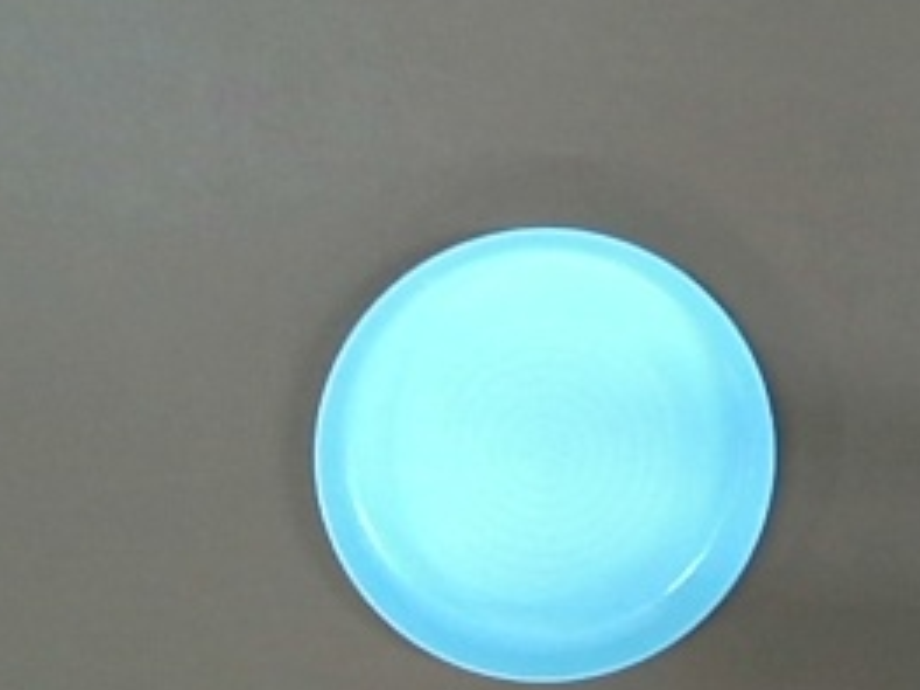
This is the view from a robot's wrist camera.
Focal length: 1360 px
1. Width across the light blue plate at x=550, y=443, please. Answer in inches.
Approximately 7.3 inches.
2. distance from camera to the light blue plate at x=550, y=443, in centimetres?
That's 56.1 centimetres.
